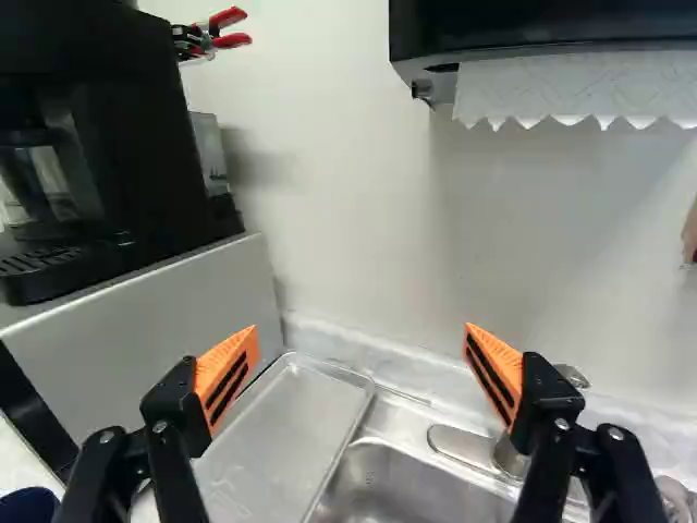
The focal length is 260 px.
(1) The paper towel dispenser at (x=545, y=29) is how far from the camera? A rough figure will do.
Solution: 15 cm
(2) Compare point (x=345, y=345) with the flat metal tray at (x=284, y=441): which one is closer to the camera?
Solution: the flat metal tray at (x=284, y=441)
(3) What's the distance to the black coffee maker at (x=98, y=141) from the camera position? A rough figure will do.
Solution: 28 cm
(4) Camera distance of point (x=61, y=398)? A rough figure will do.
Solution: 26 cm
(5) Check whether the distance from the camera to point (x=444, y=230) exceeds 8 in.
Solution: yes
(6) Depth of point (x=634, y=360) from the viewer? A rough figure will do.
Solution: 38 cm
